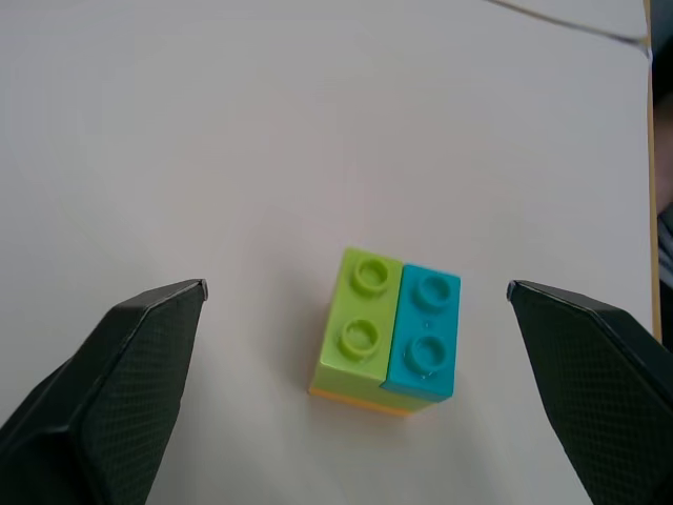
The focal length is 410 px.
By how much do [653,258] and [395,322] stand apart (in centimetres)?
12.4

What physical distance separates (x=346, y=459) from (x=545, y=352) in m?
0.062

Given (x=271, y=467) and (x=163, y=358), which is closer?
(x=163, y=358)

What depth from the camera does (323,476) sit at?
4.37 inches

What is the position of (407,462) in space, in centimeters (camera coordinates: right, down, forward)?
(2.0, 5.9, 11.4)

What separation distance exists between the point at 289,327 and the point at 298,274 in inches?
0.70

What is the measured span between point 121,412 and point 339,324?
2.10 inches

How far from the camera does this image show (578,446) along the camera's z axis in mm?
73

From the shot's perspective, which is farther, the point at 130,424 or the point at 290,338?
the point at 290,338

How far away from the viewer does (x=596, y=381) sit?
0.068m

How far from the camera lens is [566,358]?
0.077 m

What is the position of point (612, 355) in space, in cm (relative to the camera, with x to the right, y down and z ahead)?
(4.4, 1.7, 6.5)

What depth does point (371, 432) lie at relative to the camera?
0.386ft

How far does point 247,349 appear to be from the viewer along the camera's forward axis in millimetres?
122

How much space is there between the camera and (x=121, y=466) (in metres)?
0.060

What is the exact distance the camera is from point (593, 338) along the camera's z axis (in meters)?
0.069

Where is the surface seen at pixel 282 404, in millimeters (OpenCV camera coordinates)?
(-16, 44, 117)

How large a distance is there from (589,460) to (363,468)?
0.201 feet

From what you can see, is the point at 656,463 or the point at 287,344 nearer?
the point at 656,463

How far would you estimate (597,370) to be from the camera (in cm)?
6.8

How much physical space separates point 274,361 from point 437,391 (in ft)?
0.160
